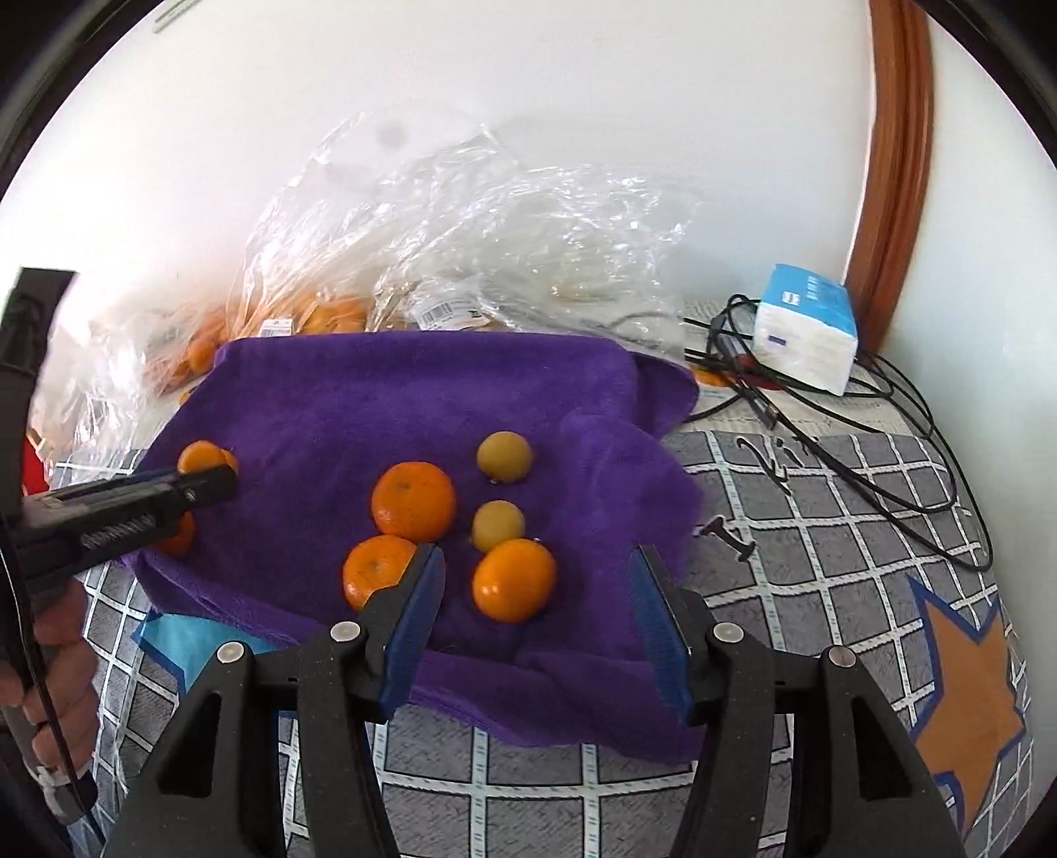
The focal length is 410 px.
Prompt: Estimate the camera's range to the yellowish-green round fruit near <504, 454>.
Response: 20.5cm from the camera.

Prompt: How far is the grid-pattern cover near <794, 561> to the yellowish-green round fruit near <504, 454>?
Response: Just about 16.2cm.

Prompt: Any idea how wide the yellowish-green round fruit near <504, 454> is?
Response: 2.9cm or so.

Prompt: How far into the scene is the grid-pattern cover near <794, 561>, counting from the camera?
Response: Estimated at 17.3cm.

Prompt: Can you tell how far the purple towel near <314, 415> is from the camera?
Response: It's 26.1cm away.

